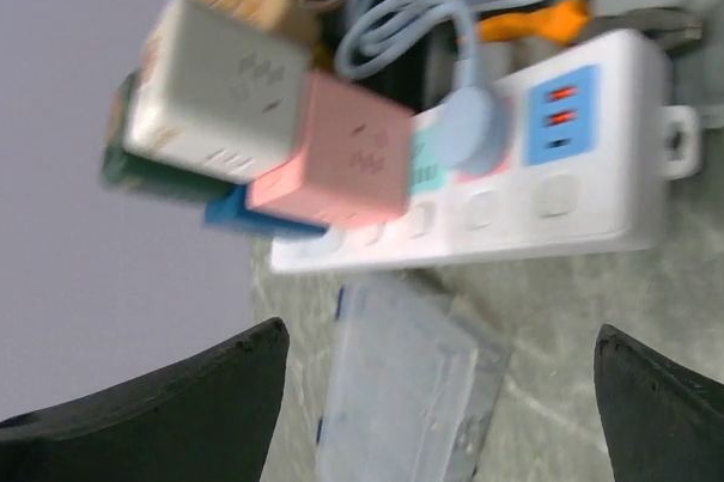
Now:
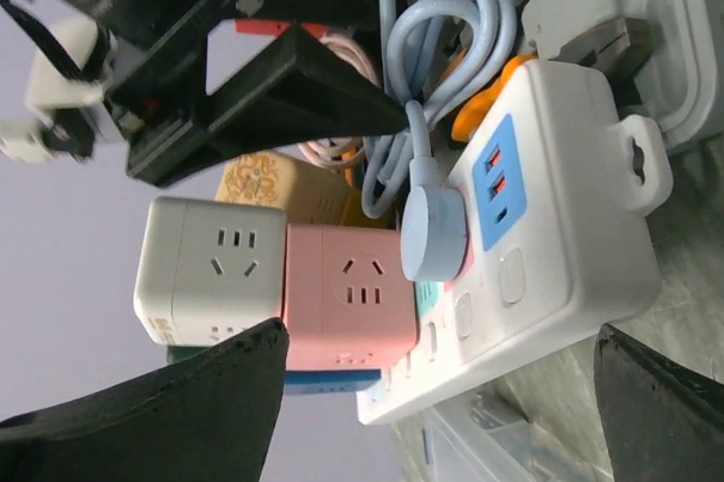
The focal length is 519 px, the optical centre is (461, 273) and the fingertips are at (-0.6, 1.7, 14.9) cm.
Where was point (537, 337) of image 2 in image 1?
[553, 247]
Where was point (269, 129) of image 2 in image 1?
out of view
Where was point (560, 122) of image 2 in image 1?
[644, 93]
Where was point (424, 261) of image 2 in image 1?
[470, 157]
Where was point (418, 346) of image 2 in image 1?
[401, 219]
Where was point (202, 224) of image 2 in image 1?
[229, 43]
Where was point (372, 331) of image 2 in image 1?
[368, 196]
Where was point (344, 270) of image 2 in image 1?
[354, 133]
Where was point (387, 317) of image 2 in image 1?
[381, 186]
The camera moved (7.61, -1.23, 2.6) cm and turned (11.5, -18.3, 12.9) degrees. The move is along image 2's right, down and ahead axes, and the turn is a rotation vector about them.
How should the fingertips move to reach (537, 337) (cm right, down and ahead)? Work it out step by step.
Match in image 1: (553, 247)
Lens distortion: small
Without the rotation = (553, 247) rotated by (-11.5, 18.3, -12.9) degrees = (744, 312)
Parallax in x = 744 - 537 = 207 px
Pixels from centre = 744 - 461 = 283 px
Depth = (focal length × move right - pixels from centre × move ahead) / parallax = (519 × 7.61 - 283 × 2.6) / 207 = (3949.59 - 735.8) / 207 = 3213.79 / 207 = 15.5 cm
Right of the camera = (x - centre x) × depth / focal length = (537 - 461) × 15.5 / 519 = 2.3 cm
Down from the camera = (y - centre y) × depth / focal length = (337 - 273) × 15.5 / 519 = 1.9 cm
From the fingertips = (right, down, depth) - fingertips = (2.3, 1.9, 15.5) - (-0.6, 1.7, 14.9) = (2.9, 0.2, 0.6) cm
Between the fingers? maybe
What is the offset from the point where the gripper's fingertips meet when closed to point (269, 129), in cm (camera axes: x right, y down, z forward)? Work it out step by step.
Match in image 1: out of view, so can't triangulate
Depth by eye ≈ 23.1 cm
Right of the camera = (x - centre x) × depth / focal length = (269 - 461) × 23.1 / 519 = -8.5 cm
Down from the camera = (y - centre y) × depth / focal length = (129 - 273) × 23.1 / 519 = -6.4 cm
From the fingertips = (right, down, depth) - fingertips = (-8.5, -6.4, 23.1) - (-0.6, 1.7, 14.9) = (-7.9, -8.1, 8.2) cm
Between the fingers? no
